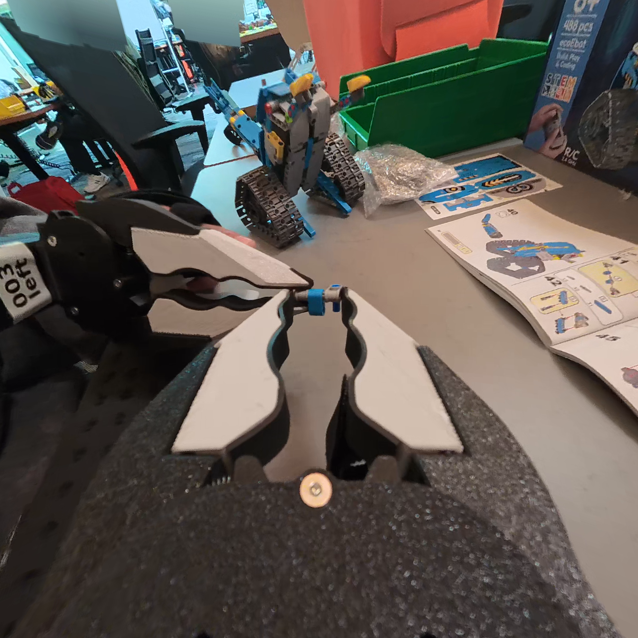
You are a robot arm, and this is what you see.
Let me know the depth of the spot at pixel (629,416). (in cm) Around 17.0 centimeters
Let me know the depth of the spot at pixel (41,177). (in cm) Around 259.0 centimeters
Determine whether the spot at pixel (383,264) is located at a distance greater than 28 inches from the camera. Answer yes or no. No
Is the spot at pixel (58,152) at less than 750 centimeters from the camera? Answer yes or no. Yes
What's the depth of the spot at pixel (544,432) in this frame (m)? Around 0.172 meters
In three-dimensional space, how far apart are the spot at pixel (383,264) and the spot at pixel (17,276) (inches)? Around 11.3 inches
